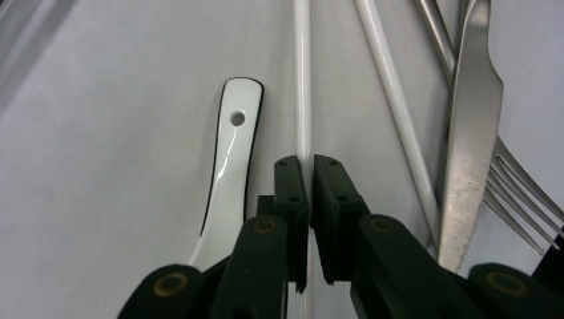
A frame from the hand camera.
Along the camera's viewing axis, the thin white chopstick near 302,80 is 12.7 centimetres out.
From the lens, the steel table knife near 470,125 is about 12.2 centimetres away.
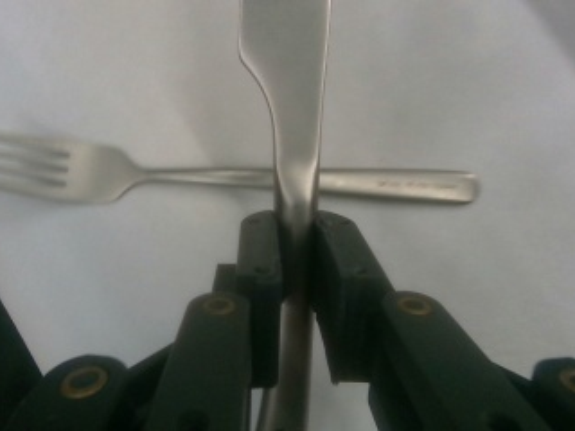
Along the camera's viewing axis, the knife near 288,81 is 9.1 centimetres out.
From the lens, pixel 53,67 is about 15.5 centimetres away.
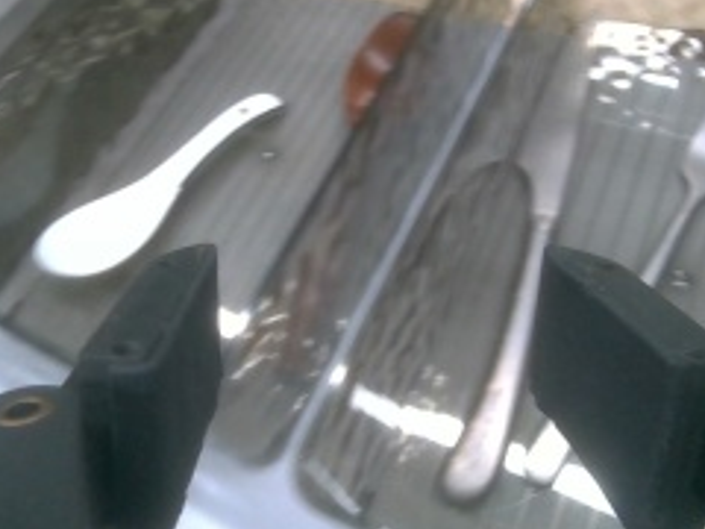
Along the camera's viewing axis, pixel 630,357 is 7.8 centimetres out.
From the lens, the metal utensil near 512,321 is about 24.3 centimetres away.
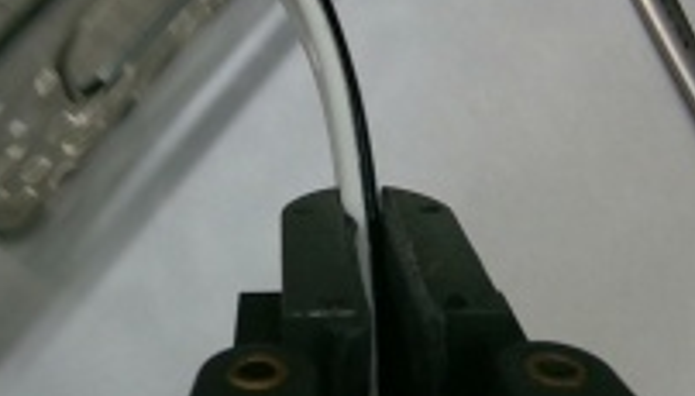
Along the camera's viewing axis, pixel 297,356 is 7.2 centimetres out.
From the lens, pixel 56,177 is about 17.8 centimetres away.
